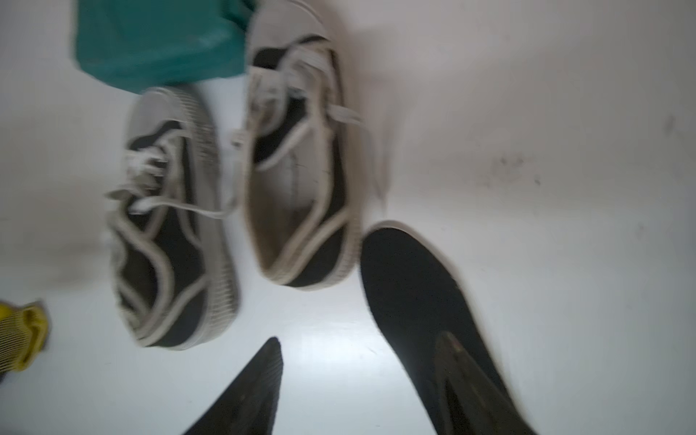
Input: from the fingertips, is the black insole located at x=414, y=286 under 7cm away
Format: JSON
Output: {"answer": false}
